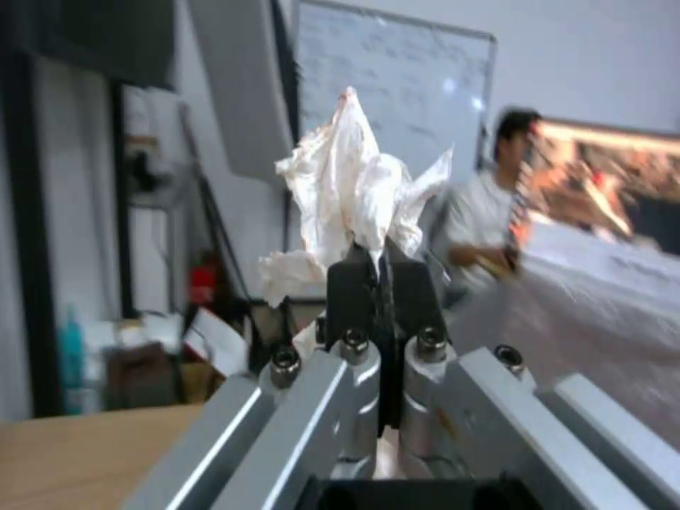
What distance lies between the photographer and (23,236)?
58.5 cm

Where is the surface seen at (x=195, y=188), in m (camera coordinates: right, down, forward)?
(-1.093, -0.384, 2.552)

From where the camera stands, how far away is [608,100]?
117.27 inches

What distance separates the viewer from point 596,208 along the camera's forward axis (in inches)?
43.25

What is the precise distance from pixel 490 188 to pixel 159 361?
169.4 centimetres

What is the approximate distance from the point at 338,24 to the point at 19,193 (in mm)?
2329

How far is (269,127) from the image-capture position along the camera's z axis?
1.451m

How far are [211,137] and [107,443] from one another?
2277 millimetres

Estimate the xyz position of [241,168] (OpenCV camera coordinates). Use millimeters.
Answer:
(-515, -341, 1766)

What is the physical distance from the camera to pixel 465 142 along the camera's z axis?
9.759 feet

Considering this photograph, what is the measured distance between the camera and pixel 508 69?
2.802 metres

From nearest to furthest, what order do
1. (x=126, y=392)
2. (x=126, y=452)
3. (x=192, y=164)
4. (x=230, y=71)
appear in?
(x=126, y=452), (x=126, y=392), (x=230, y=71), (x=192, y=164)

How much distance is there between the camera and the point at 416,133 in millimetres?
2862

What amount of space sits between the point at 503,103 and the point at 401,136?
86.6 centimetres

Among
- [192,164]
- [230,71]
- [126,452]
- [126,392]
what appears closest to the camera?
[126,452]

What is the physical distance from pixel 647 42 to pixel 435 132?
6.123ft

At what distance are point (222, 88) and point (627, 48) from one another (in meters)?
3.308

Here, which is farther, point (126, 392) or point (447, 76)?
point (447, 76)

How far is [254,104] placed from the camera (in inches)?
56.76

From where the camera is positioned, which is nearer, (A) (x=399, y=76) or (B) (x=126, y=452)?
(B) (x=126, y=452)

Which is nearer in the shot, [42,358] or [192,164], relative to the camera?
[42,358]

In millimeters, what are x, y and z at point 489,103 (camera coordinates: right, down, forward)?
(1215, -961, 2861)

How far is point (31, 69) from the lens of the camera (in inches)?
21.40
